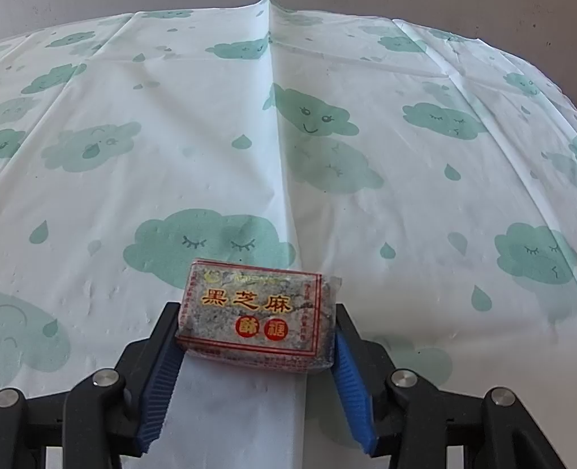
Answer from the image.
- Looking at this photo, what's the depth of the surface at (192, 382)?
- 11.2 centimetres
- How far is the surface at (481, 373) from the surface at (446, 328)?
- 2.6 centimetres
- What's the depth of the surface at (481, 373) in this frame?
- 12.1 centimetres
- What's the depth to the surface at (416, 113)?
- 23.3 centimetres
